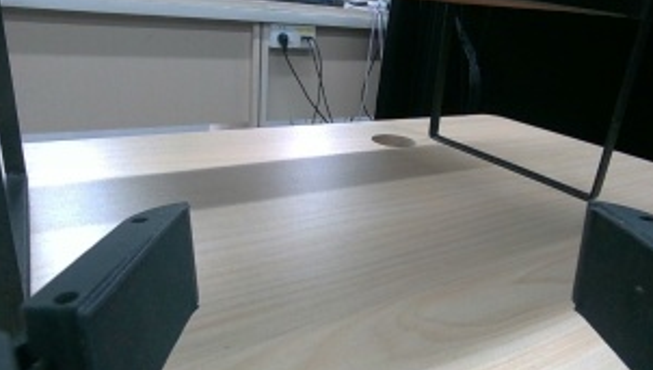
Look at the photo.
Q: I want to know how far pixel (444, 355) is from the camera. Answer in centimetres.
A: 16.8
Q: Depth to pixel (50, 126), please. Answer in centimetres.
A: 124.6
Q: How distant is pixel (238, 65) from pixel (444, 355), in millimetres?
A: 1363
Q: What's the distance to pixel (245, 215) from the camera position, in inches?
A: 10.6
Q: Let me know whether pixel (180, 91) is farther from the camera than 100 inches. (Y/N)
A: N
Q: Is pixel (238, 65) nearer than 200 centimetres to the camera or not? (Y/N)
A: Y
